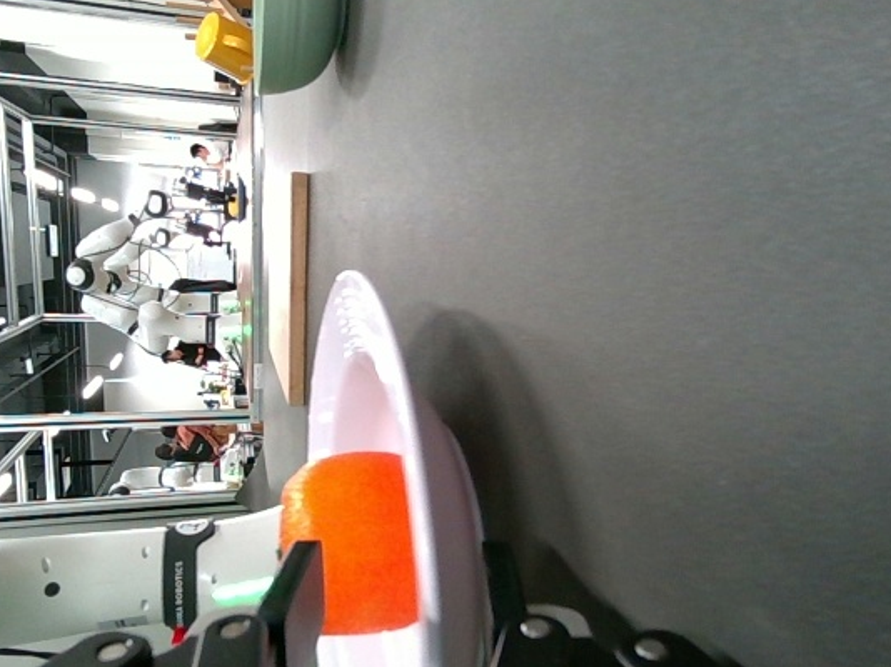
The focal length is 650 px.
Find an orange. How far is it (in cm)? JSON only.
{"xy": [357, 542], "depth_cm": 18.8}
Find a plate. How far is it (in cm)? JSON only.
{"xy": [453, 531], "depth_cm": 15.7}
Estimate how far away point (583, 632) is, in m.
0.144
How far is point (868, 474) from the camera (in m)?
0.083
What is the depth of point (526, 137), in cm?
17.6
